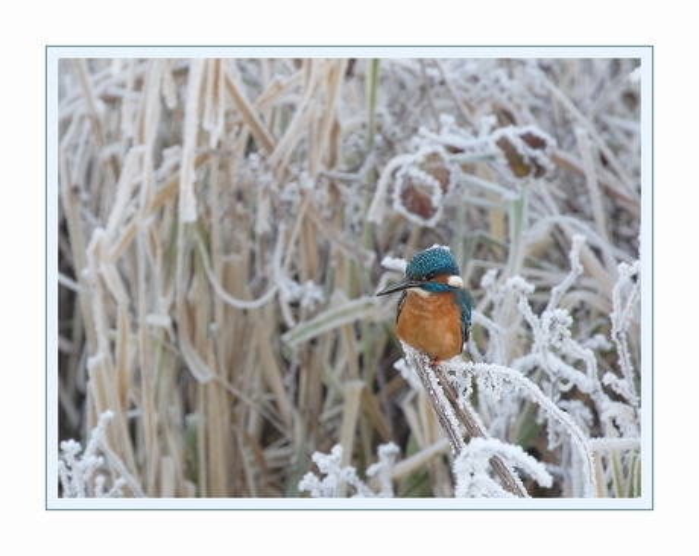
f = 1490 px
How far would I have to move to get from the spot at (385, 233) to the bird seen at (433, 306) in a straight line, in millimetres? ~265 millimetres
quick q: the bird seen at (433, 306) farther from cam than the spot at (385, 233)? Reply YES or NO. NO
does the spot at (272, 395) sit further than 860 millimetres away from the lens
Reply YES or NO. YES
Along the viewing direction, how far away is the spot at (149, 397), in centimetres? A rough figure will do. ~131 centimetres
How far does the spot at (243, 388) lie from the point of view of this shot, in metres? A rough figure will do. ~1.34 metres
